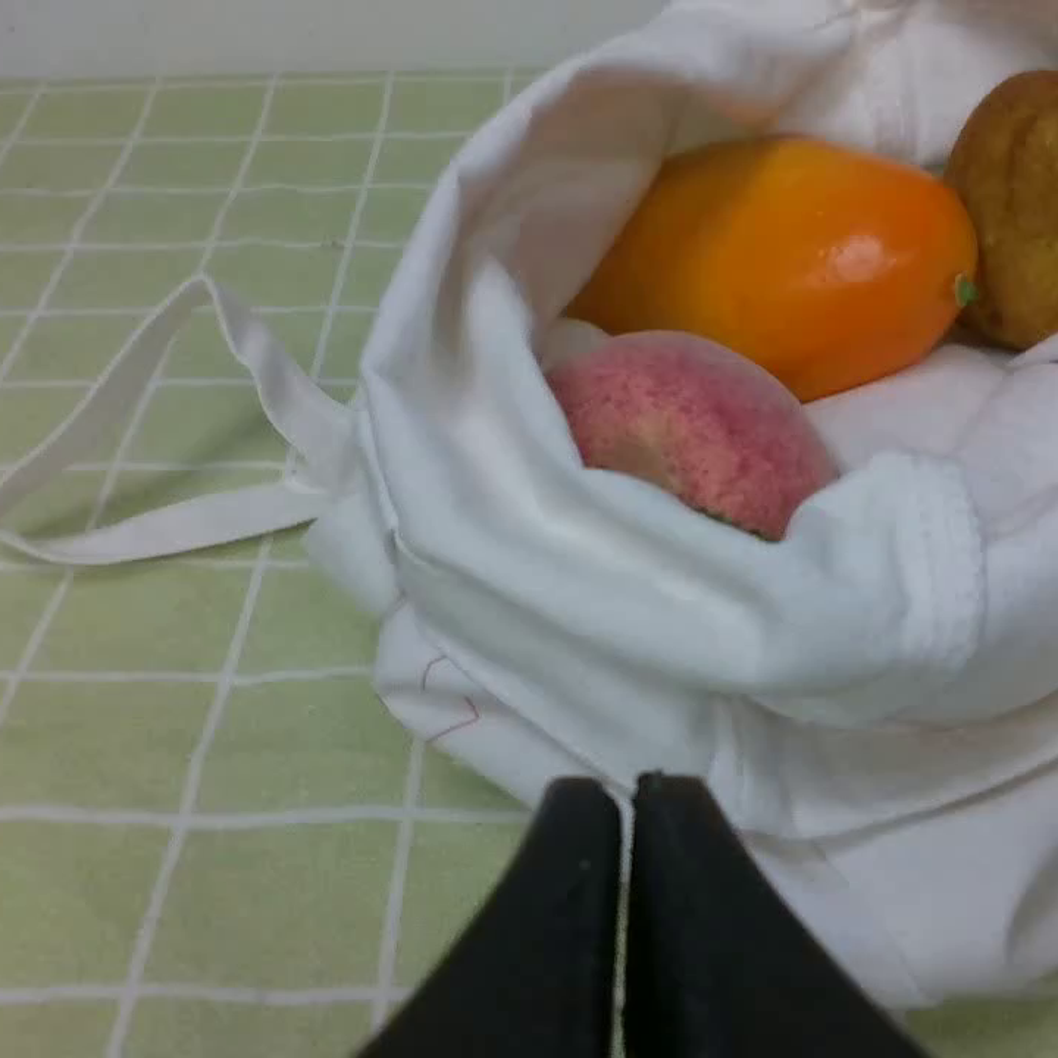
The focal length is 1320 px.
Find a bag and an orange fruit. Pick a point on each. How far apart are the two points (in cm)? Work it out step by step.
Bag: at (914, 673), depth ~ 20.1 cm
Orange fruit: at (797, 240), depth ~ 30.1 cm
Difference in the image plane ~ 8.9 cm
Depth difference = 30.1 - 20.1 = 10.0 cm
Total distance = sqrt(difference in the image plane**2 + depth difference**2) = sqrt(8.9**2 + 10.0**2) = 13.4 cm
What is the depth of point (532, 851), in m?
0.100
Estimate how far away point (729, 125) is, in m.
0.319
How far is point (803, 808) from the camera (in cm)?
22.2
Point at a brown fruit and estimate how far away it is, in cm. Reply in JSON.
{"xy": [1057, 174], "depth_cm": 30.3}
